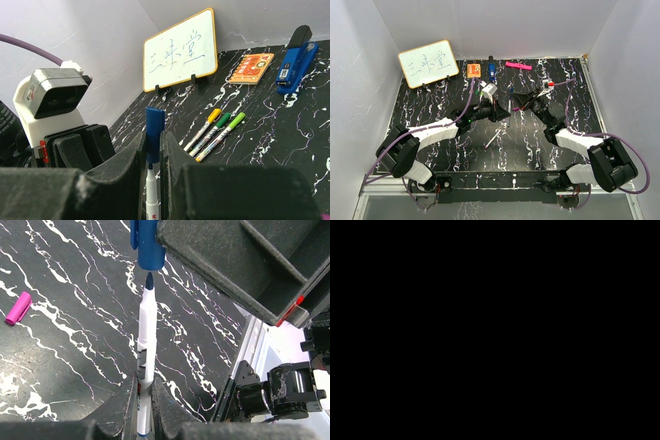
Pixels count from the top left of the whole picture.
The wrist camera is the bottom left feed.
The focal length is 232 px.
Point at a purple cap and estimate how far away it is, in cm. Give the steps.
Location: (18, 308)
Edge pixels: (9, 324), (29, 294)
Apparent span = sqrt((29 - 9)^2 + (324 - 294)^2) = 36 px
Real span ≈ 4.3 cm
Distance from the camera = focal length * real span / apparent span = 232 * 4.3 / 36 = 27.7 cm
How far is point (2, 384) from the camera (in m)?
0.239
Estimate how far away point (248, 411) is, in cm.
44.5
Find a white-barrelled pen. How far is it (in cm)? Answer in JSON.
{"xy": [146, 337], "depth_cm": 11.6}
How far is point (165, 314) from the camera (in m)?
0.425
